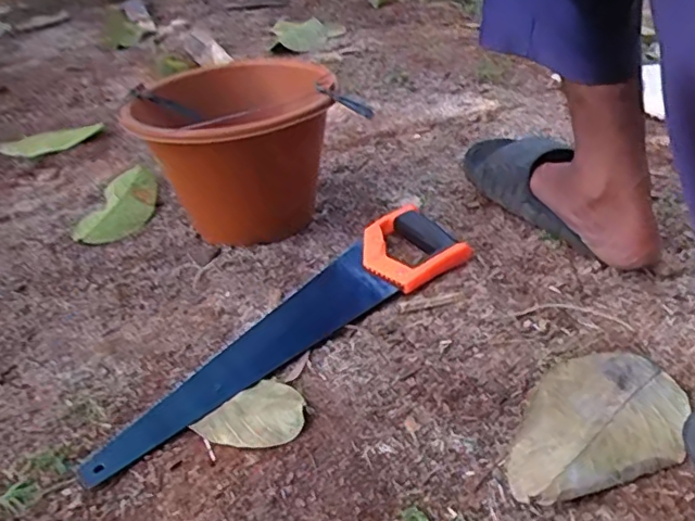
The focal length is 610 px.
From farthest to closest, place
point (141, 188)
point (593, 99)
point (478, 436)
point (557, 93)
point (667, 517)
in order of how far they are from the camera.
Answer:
point (557, 93), point (141, 188), point (593, 99), point (478, 436), point (667, 517)

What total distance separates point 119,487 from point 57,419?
105 mm

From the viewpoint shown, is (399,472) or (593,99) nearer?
(399,472)

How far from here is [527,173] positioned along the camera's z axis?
73.0 centimetres

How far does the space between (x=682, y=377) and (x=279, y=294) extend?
1.261 ft

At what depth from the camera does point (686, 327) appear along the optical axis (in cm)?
57.6

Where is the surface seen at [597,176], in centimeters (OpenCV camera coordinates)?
(25.7, -8.7, 62.4)

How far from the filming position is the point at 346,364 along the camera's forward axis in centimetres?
55.4

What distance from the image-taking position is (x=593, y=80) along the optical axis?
1.940 feet

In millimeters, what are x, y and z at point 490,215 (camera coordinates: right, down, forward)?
(182, -58, 775)

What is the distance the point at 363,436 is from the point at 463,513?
97 millimetres

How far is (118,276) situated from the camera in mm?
714

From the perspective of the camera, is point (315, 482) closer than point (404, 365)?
Yes

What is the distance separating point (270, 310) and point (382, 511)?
254 millimetres

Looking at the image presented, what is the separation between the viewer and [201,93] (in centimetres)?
83.8

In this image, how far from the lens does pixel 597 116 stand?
0.609m

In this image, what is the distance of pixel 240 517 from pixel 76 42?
1806mm

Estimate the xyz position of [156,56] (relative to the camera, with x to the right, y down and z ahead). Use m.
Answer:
(-0.522, -0.558, 1.662)

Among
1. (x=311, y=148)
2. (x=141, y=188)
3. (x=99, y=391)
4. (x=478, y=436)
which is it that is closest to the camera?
(x=478, y=436)

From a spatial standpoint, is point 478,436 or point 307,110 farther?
point 307,110

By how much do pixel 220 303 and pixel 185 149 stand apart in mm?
170

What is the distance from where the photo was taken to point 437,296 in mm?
631

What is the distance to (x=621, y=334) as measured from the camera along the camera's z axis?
0.566 metres
